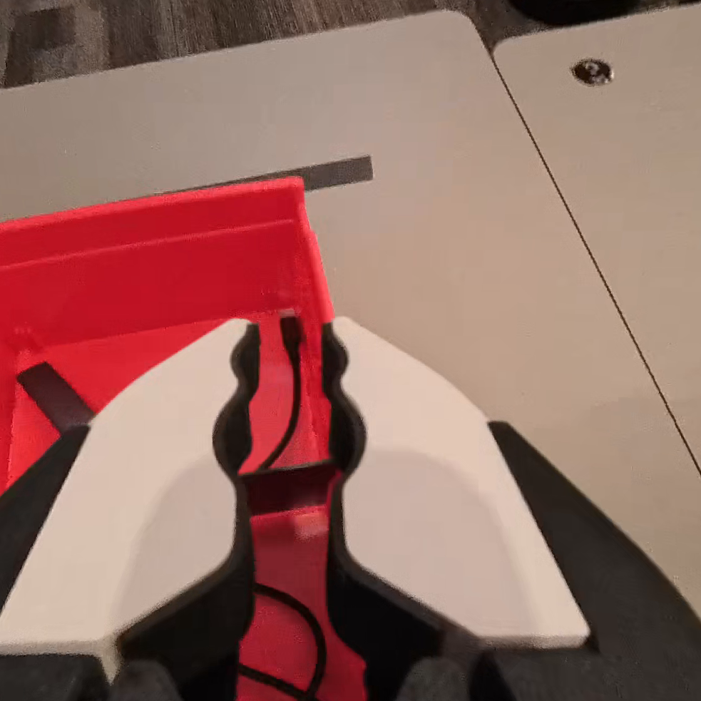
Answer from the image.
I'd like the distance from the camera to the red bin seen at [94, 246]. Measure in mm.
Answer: 301mm
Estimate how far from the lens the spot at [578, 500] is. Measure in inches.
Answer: 3.3in
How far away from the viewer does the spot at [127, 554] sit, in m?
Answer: 0.070m
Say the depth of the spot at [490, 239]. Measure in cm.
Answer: 40.8cm
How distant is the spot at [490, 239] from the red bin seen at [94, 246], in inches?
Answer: 10.1in
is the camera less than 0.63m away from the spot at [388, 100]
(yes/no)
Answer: yes
